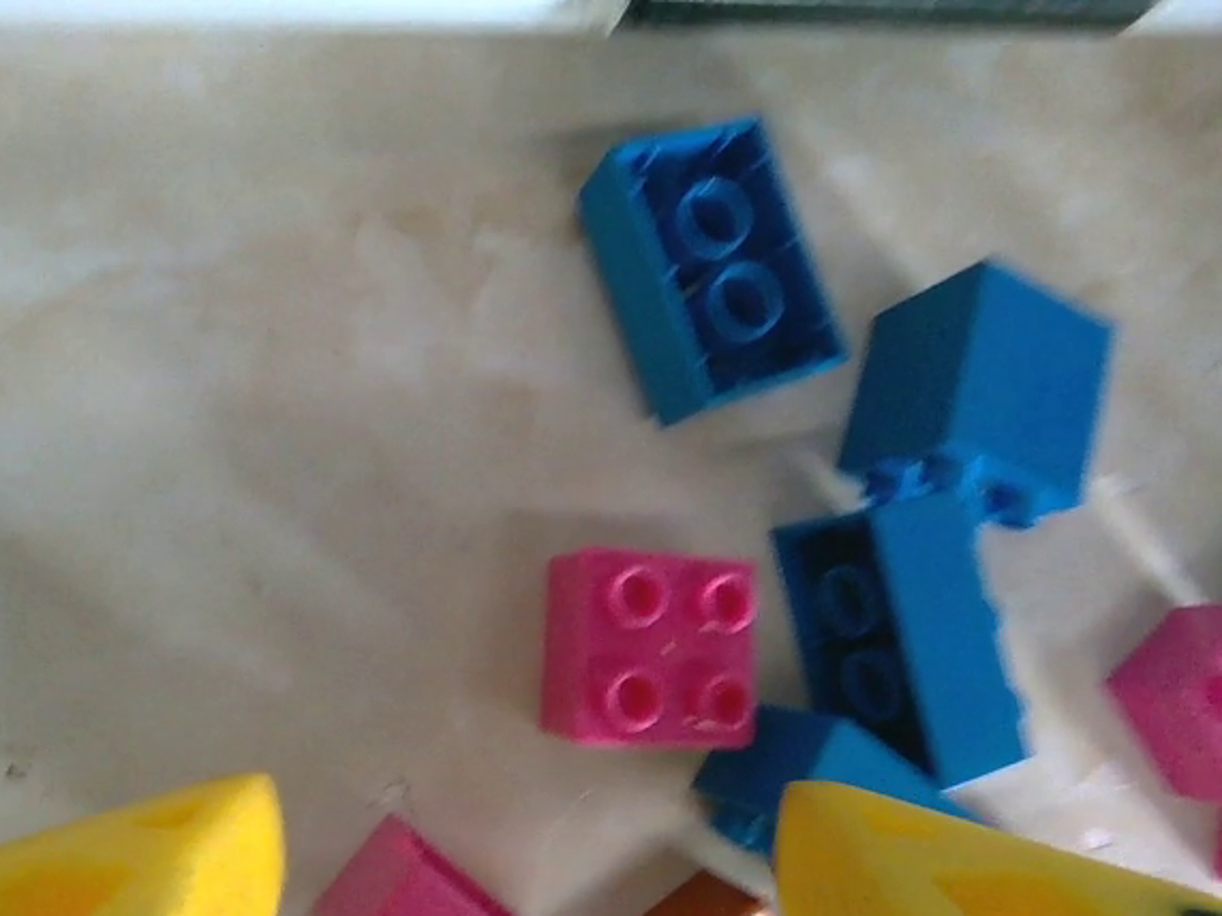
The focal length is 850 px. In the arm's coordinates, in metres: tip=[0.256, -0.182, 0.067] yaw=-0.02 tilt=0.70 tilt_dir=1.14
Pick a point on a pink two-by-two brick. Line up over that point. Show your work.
Pink two-by-two brick: at (649, 645)
Spot straight below the gripper: (430, 765)
Offset right in the picture ≈ 0.031 m
Offset up in the picture ≈ 0.021 m
Picture right, in the arm's axes = (cos(yaw), sin(yaw)) = (cos(-0.02), sin(-0.02)) = (1.000, -0.020)
Picture up, in the arm's axes = (-sin(yaw), cos(yaw)) = (0.020, 1.000)
Move = offset right · picture right + offset up · picture up = 0.031 · (1.000, -0.020) + 0.021 · (0.020, 1.000) = (0.031, 0.020) m
Target = tip + move = (0.256, -0.182) + (0.031, 0.020) = (0.287, -0.162) m
Length of the move = √(0.031² + 0.020²) = 0.037 m
Lined up before the move (within 0.02 m)? 0.037 ≥ 0.02, so no
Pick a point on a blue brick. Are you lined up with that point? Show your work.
Blue brick: at (899, 638)
Spot straight below the gripper: (430, 765)
Offset right in the picture ≈ 0.072 m
Offset up in the picture ≈ 0.022 m
Picture right, in the arm's axes = (cos(yaw), sin(yaw)) = (cos(-0.02), sin(-0.02)) = (1.000, -0.020)
Picture up, in the arm's axes = (-sin(yaw), cos(yaw)) = (0.020, 1.000)
Move = offset right · picture right + offset up · picture up = 0.072 · (1.000, -0.020) + 0.022 · (0.020, 1.000) = (0.072, 0.021) m
Target = tip + move = (0.256, -0.182) + (0.072, 0.021) = (0.328, -0.161) m
Length of the move = √(0.072² + 0.021²) = 0.075 m
Lined up (within 0.02 m)? 0.075 ≥ 0.02, so no
